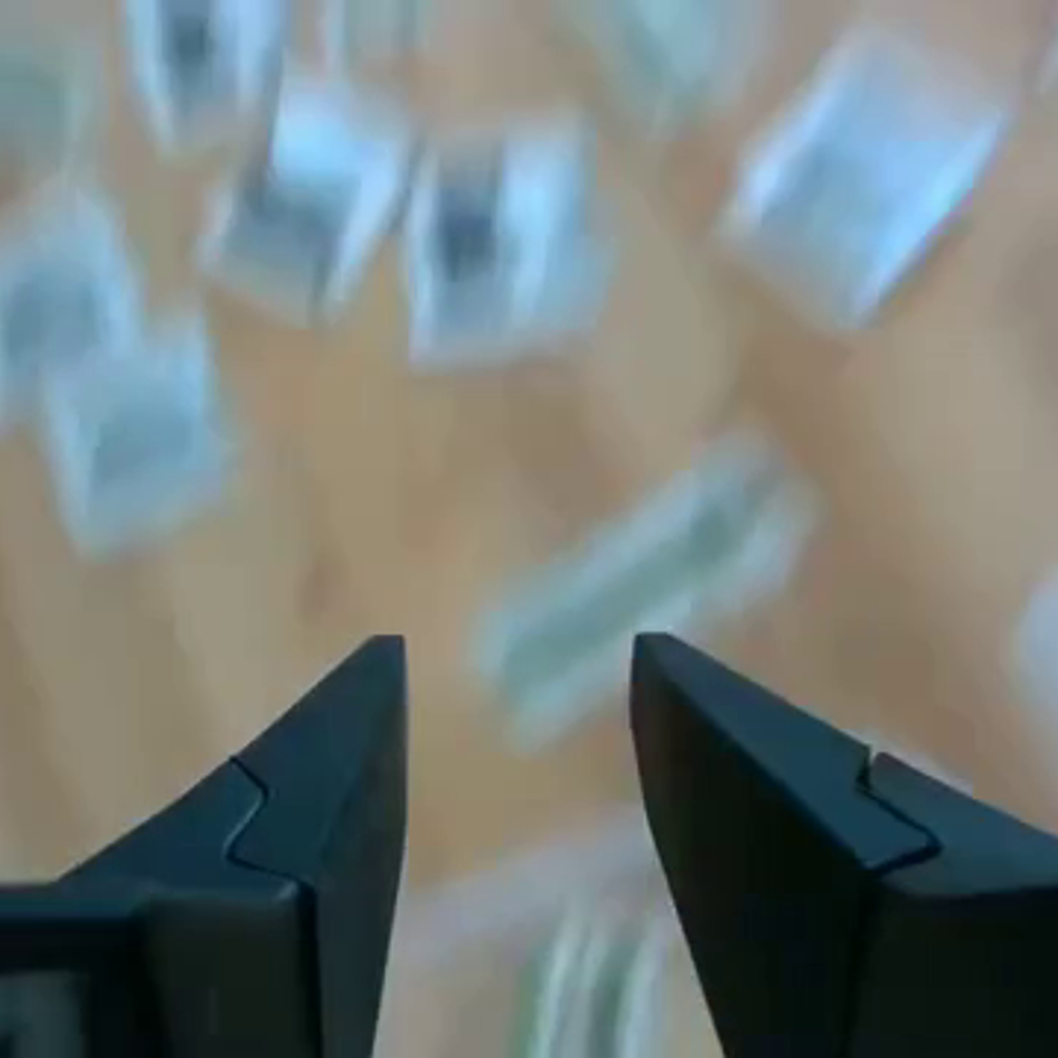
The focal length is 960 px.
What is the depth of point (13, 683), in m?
0.280
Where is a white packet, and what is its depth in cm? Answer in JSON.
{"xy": [862, 166], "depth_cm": 26.4}
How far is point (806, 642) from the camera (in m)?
0.248
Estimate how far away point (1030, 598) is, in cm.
24.1
